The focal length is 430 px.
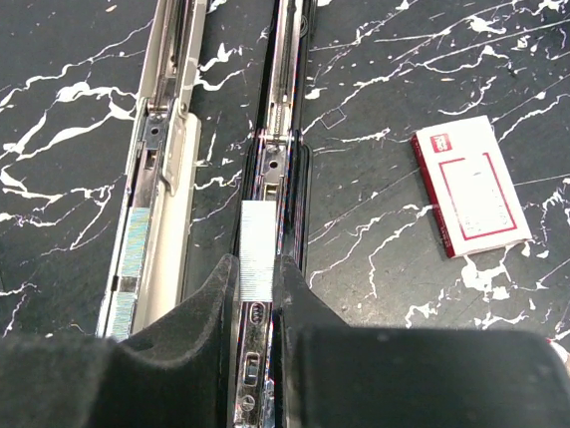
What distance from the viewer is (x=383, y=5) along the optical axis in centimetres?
26.6

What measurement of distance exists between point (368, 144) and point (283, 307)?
164 millimetres

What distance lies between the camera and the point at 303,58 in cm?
23.3

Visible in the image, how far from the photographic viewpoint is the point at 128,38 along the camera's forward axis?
0.27 metres

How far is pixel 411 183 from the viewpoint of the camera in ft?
0.76

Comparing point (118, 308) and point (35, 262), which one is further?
point (35, 262)

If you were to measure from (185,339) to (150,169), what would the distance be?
0.15m

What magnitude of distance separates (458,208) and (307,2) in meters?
0.14

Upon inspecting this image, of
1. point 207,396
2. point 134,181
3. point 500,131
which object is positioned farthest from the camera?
point 500,131

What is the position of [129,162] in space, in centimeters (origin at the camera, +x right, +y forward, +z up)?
(-7.9, 21.7, 2.6)

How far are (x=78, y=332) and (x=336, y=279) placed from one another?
0.14 metres

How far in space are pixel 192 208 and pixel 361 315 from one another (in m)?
0.11

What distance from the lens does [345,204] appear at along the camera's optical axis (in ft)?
0.76

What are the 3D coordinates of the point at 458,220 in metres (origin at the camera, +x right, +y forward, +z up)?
(0.086, 0.215, -0.004)

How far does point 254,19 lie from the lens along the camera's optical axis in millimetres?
269

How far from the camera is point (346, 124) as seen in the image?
0.24 m

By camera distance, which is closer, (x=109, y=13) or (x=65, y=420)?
(x=65, y=420)

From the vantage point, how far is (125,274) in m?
0.20

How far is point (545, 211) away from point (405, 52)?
11.8 centimetres

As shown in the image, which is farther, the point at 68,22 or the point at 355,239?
the point at 68,22

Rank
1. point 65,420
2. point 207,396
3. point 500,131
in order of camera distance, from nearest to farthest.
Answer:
point 65,420
point 207,396
point 500,131

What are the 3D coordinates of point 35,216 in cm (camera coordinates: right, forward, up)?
(-14.1, 24.1, -0.2)

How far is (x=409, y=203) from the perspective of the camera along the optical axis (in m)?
0.23
